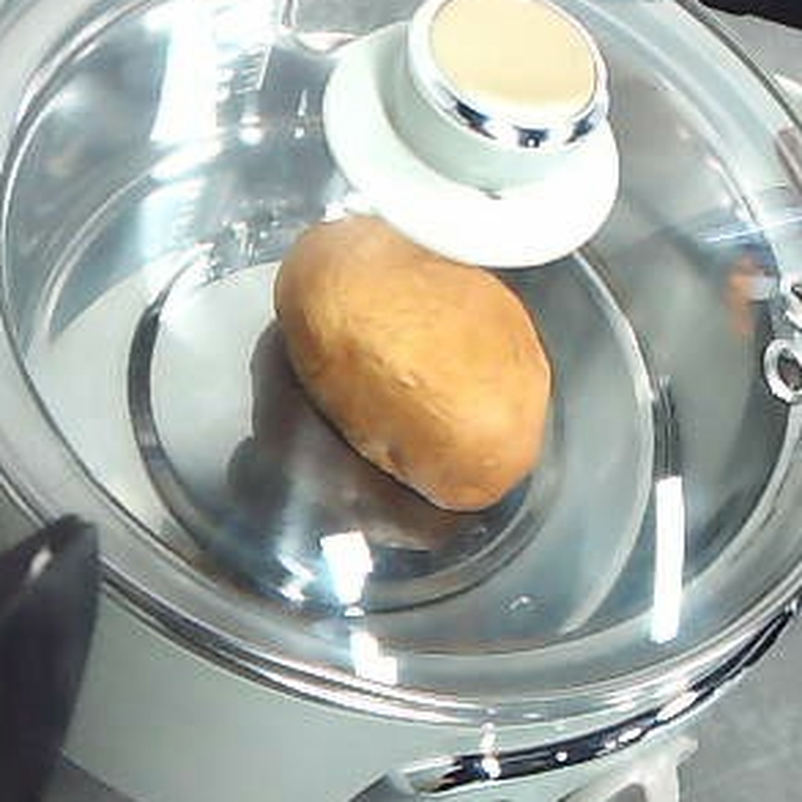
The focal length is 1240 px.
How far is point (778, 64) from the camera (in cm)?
61.5
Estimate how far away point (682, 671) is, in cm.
26.5
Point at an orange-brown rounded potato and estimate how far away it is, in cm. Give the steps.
Position in the image: (417, 354)
Edge pixels: (301, 238), (529, 466)
Apparent size = √((529 - 301)² + (466 - 238)²) = 322 px
Actual size ≈ 9.2 cm
Depth = focal length · actual size / apparent size = 1240 · 9.2 / 322 = 35.4 cm
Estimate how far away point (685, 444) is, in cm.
37.9
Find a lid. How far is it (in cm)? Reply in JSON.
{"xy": [124, 160], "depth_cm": 35.8}
